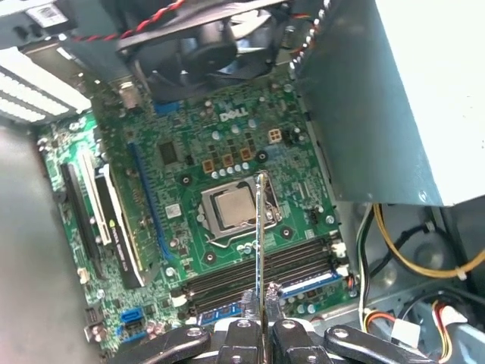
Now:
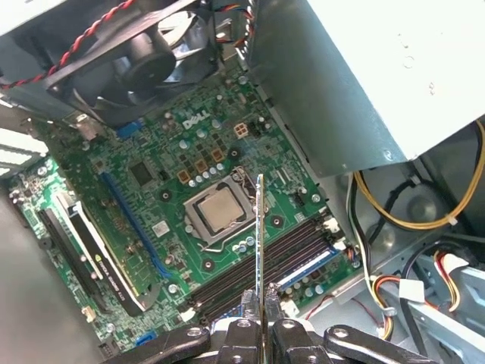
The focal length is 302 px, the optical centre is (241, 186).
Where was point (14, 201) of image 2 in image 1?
[40, 149]
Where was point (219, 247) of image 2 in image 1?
[225, 243]
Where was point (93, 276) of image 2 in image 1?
[97, 240]
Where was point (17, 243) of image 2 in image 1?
[33, 189]
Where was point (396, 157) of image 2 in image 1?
[432, 200]
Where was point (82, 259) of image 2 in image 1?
[91, 221]
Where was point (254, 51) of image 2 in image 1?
[307, 63]
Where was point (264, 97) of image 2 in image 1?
[304, 110]
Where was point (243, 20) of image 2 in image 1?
[306, 31]
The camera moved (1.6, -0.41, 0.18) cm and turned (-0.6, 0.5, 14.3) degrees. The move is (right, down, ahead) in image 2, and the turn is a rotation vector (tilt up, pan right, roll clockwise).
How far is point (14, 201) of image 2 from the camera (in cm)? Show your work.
Same point in image 1: (40, 149)
Lens distortion: small
Without the rotation = (40, 149) rotated by (0.6, -0.5, -14.3) degrees = (33, 197)
Disparity in x = 33 - 14 = 19 px
Pixels from centre = 33 - 241 = -208 px
Depth = (focal length * move right - pixels from centre * move ahead) / disparity = (302 * 1.6 - (-208) * 0.18) / 19 = (483.2 - (-37.44)) / 19 = 520.64 / 19 = 27.4 cm
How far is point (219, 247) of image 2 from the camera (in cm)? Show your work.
Same point in image 1: (225, 243)
Lens distortion: small
Without the rotation = (225, 243) rotated by (0.6, -0.5, -14.3) degrees = (237, 242)
Disparity in x = 237 - 219 = 18 px
Pixels from centre = 237 - 241 = -4 px
Depth = (focal length * move right - pixels from centre * move ahead) / disparity = (302 * 1.6 - (-4) * 0.18) / 18 = (483.2 - (-0.72)) / 18 = 483.92 / 18 = 26.9 cm
